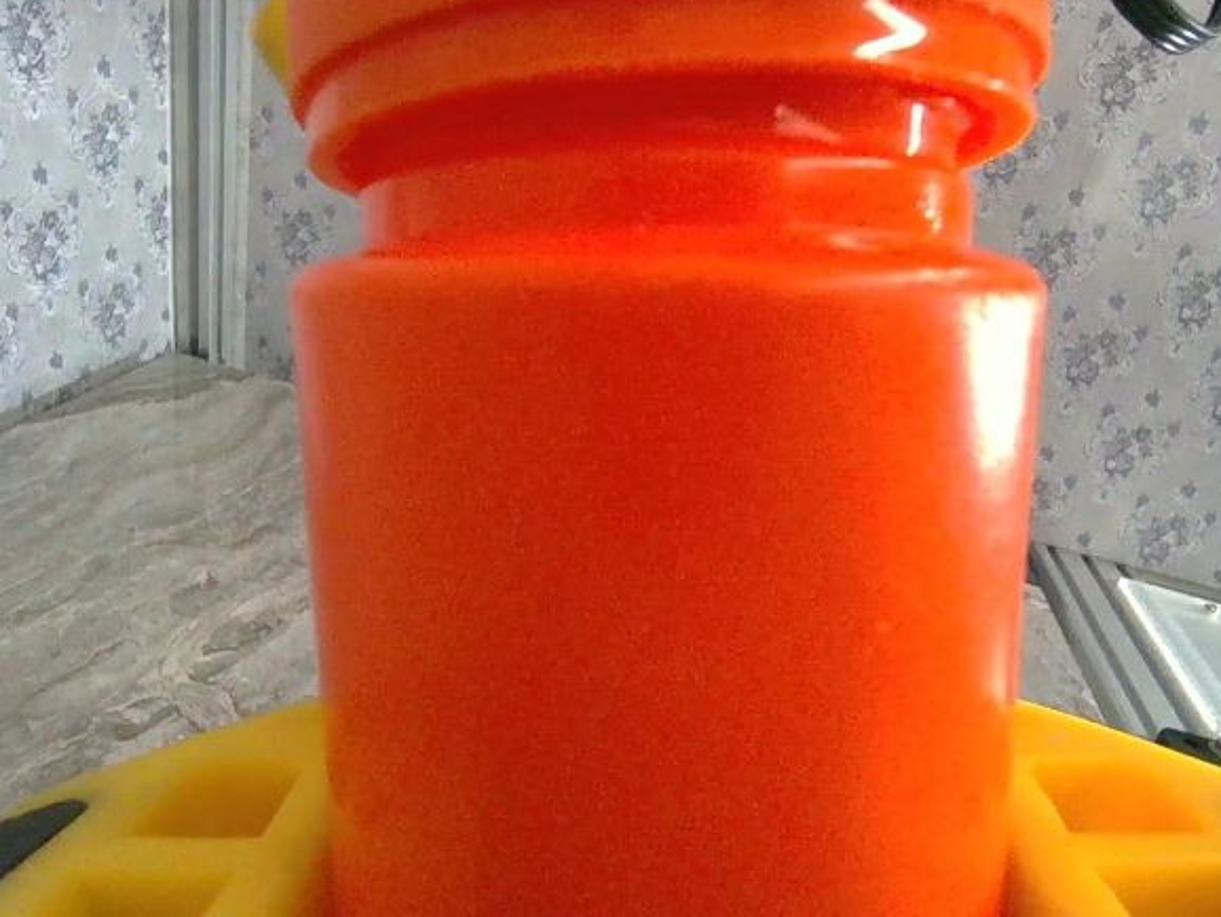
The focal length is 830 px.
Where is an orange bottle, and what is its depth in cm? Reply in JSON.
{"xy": [668, 368], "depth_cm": 4.5}
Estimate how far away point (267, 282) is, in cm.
70.7
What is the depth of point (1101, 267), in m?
0.610
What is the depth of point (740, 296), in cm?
4.5
